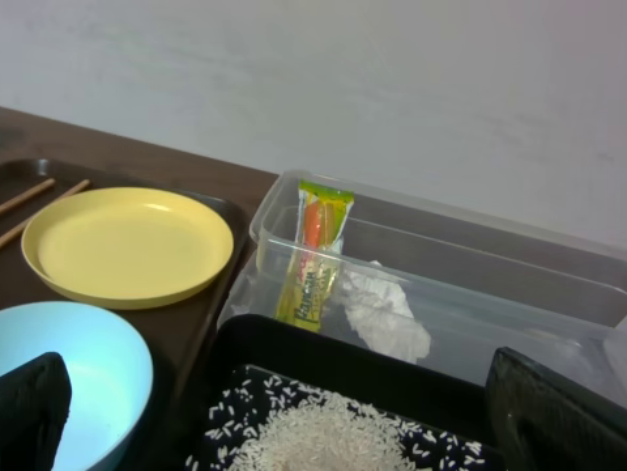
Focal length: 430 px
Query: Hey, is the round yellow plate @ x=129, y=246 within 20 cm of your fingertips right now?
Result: No.
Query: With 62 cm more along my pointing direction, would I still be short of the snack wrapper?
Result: No.
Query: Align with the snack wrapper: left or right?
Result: Right.
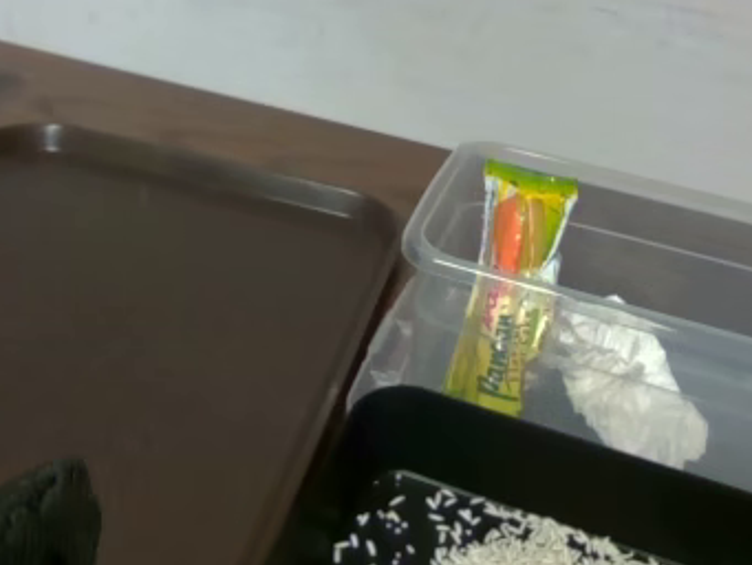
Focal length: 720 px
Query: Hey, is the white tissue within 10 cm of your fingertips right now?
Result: No.
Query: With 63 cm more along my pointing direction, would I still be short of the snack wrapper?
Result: No.
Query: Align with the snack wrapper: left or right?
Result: Right.
